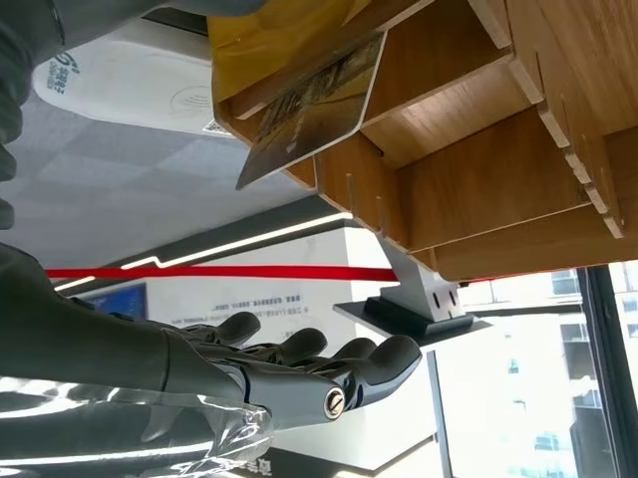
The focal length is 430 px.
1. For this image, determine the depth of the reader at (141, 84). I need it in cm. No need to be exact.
Estimated at 19 cm.
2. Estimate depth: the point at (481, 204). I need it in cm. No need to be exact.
That's 21 cm.
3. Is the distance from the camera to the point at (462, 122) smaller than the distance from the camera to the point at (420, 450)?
yes
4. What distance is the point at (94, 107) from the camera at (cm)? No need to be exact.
It's about 20 cm away.
